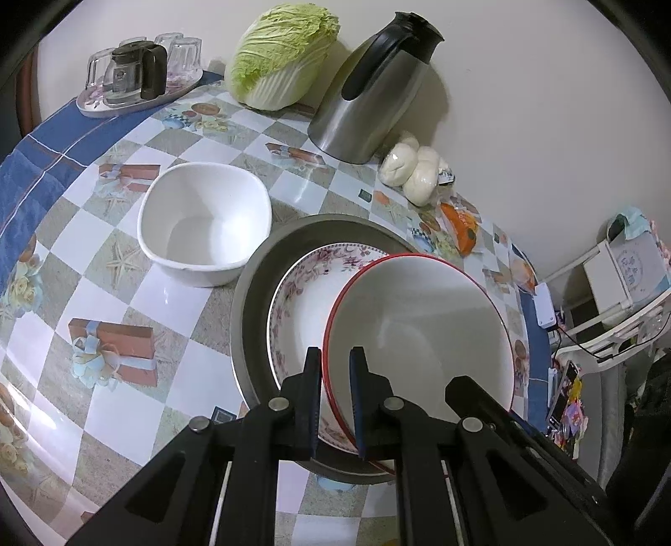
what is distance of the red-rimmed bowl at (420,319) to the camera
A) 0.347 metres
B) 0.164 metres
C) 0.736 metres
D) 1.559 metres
B) 0.164 metres
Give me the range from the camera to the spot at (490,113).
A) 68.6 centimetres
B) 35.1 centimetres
B) 35.1 centimetres
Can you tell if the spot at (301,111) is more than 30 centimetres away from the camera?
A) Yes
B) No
A) Yes
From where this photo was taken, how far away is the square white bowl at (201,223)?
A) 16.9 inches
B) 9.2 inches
B) 9.2 inches
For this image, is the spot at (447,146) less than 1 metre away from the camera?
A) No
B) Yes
B) Yes
